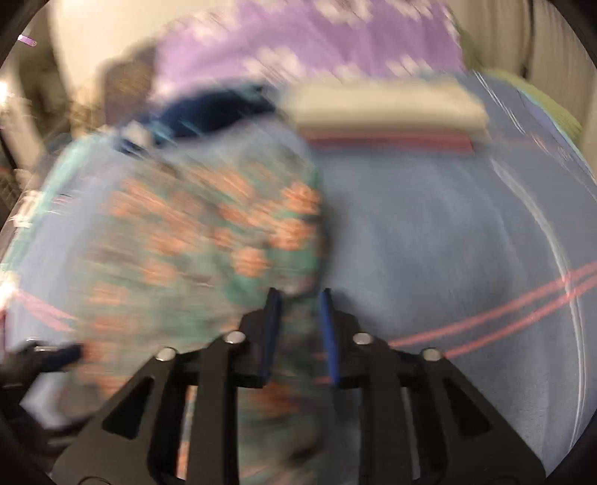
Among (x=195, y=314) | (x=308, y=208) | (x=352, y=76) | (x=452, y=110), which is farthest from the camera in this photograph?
(x=352, y=76)

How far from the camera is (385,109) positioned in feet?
0.62

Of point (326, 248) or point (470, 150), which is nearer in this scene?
point (326, 248)

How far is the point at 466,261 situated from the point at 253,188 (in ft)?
0.54

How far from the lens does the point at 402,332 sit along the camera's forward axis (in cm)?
10.8

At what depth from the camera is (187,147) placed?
32.0 cm

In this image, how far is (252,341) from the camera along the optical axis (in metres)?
0.08

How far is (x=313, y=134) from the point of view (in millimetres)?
205

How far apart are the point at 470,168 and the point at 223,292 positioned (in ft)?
0.79

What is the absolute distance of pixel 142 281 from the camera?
0.13 meters

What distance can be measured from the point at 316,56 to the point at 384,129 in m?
0.82

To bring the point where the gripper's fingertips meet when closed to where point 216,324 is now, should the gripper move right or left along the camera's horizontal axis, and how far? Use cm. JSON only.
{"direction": "left", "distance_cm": 4.6}

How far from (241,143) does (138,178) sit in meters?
0.14

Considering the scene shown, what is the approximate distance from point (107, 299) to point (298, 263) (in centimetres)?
14.8

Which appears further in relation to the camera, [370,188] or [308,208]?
[370,188]

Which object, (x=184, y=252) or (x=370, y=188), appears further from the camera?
(x=370, y=188)

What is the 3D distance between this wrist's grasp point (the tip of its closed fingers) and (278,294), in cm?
1.9

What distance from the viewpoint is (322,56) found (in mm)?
711

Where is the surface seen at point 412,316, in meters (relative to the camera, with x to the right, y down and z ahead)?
(0.064, 0.046, 0.111)

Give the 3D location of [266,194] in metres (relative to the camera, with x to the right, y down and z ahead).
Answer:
(-0.023, -0.030, 0.164)

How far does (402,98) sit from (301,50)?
795 mm

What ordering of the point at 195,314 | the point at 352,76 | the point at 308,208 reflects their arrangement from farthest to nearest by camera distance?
the point at 352,76
the point at 308,208
the point at 195,314

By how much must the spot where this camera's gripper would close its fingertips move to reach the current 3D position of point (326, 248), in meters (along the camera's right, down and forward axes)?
(0.017, -0.028, 0.020)

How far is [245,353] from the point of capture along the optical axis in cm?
7.4

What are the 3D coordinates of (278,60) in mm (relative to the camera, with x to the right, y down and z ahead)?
(-83, -723, 732)

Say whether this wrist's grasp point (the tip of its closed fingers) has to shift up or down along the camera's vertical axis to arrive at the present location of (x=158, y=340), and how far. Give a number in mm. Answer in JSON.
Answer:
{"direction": "down", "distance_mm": 27}

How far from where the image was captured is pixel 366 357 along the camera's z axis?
0.228 ft
